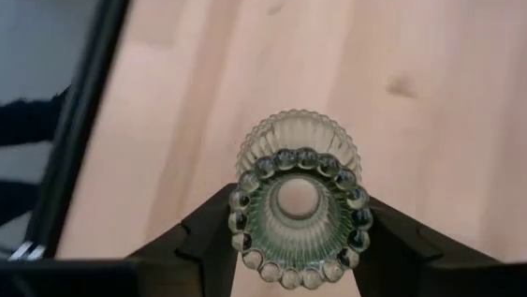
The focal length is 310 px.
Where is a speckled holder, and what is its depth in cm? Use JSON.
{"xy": [300, 218], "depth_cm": 8.6}
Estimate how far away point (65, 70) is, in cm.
26.2
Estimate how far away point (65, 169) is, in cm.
24.9
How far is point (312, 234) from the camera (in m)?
0.084
